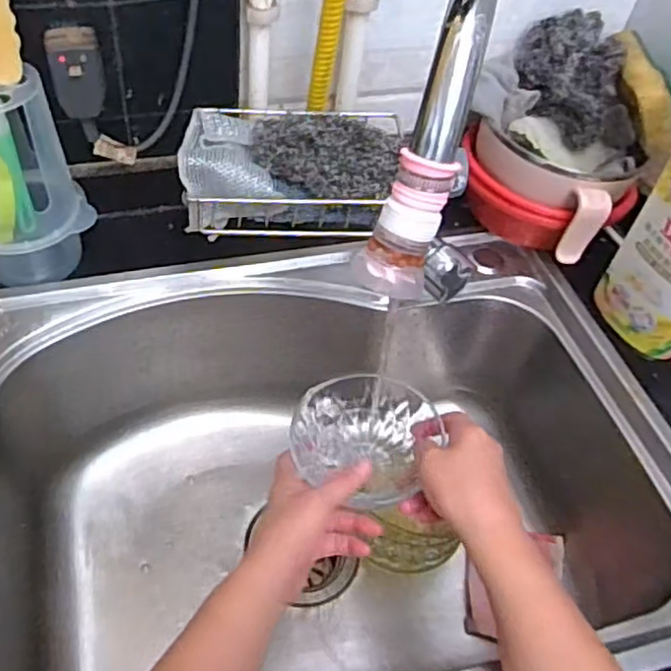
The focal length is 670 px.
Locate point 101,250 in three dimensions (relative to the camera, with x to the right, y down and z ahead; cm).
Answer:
(-23.4, -8.5, 64.3)

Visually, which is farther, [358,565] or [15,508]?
[358,565]

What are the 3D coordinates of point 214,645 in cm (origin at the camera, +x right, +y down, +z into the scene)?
(-7.3, 18.2, 39.8)

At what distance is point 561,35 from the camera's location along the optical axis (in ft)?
2.140

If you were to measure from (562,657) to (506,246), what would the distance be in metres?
0.417

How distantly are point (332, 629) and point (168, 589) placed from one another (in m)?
0.160

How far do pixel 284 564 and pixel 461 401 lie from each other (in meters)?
0.372

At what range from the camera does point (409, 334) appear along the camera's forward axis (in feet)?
2.293

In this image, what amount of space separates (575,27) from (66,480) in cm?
66.3

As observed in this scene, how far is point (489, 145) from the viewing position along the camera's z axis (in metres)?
0.679

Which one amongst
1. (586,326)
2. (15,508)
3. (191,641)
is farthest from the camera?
(586,326)

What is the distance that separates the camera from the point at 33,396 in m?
0.594

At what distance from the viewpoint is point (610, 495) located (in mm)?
618

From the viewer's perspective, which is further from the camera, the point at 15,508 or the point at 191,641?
the point at 15,508

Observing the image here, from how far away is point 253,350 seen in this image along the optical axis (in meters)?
0.728

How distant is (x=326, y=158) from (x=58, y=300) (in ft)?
0.935

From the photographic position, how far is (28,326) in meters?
0.583

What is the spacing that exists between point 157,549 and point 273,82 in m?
0.477

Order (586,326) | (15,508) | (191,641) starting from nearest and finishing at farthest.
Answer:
1. (191,641)
2. (15,508)
3. (586,326)

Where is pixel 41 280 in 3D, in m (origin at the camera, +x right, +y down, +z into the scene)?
(-0.282, -0.054, 0.615)

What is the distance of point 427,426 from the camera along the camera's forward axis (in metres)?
0.565

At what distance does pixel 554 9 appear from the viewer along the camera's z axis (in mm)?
664
